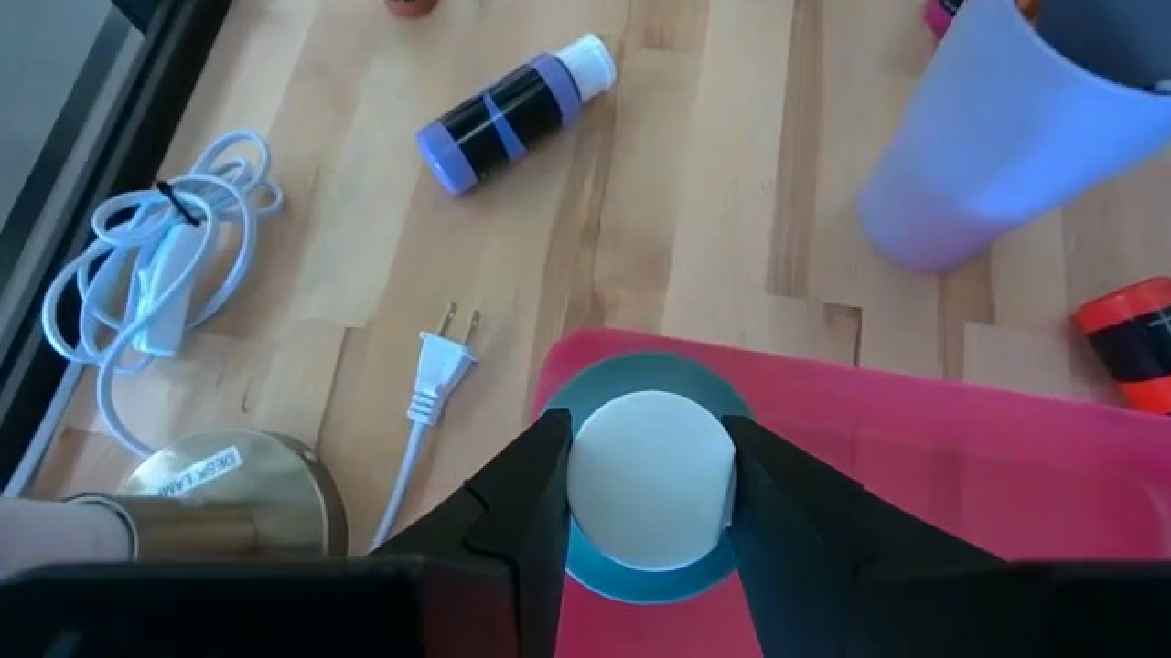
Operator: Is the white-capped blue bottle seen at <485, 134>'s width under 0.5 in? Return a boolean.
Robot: false
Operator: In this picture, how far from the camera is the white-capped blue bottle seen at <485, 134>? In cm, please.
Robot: I'd say 26.9 cm.
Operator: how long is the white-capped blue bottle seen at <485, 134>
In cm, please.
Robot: Roughly 10.0 cm at its longest.
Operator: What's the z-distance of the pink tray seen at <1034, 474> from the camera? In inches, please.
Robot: Depth: 9.4 in.
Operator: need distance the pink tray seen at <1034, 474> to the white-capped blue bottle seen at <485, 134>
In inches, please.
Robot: About 10.8 in, straight-line.
